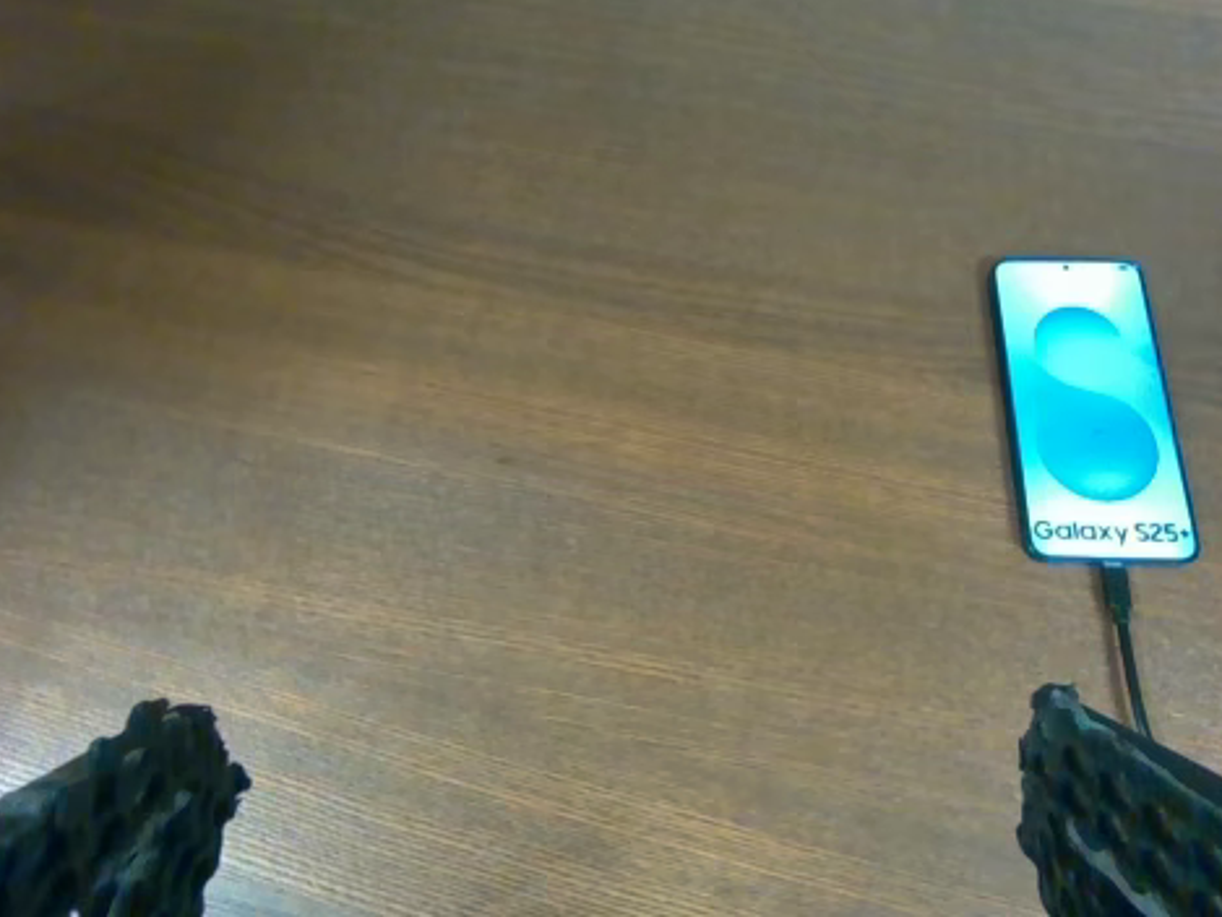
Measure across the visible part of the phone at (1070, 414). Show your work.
True size ≈ 7.9 cm
Opposite edges: (1009, 423), (1169, 400)
Size in pixels = √((1169 − 1009)² + (423 − 400)²) = 162 px
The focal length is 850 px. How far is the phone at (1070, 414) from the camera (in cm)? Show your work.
Distance from the camera = focal length × true size ÷ size in pixels = 850 × 7.9 ÷ 162 = 41.5 cm
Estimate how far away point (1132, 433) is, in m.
0.396
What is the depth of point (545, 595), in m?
0.380
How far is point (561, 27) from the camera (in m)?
0.507
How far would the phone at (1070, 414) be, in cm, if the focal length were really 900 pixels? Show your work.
Distance from the camera = focal length × true size ÷ size in pixels = 900 × 7.9 ÷ 162 = 43.9 cm
